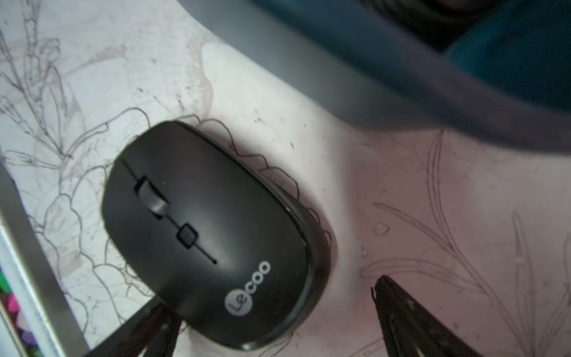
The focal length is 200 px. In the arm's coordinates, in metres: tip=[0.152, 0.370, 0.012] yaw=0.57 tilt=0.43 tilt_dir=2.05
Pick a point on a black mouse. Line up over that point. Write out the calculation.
Black mouse: pixel (223, 243)
Spot straight below the gripper: (281, 290)
Gap right in the image: about -0.021 m
Gap up in the image: about 0.030 m
Image right, in the arm's axes = (cos(yaw), sin(yaw)) = (cos(0.57), sin(0.57)) = (0.842, 0.540)
Image up, in the arm's axes = (-sin(yaw), cos(yaw)) = (-0.540, 0.842)
Move = gap right * image right + gap up * image up = -0.021 * (0.842, 0.540) + 0.030 * (-0.540, 0.842) = (-0.034, 0.014) m
New position = tip + move = (0.152, 0.370) + (-0.034, 0.014) = (0.118, 0.384) m
Distance to move = sqrt((-0.034)^2 + 0.014^2) = 0.037 m
Already lined up (within 0.02 m)? 0.037 >= 0.02, so no
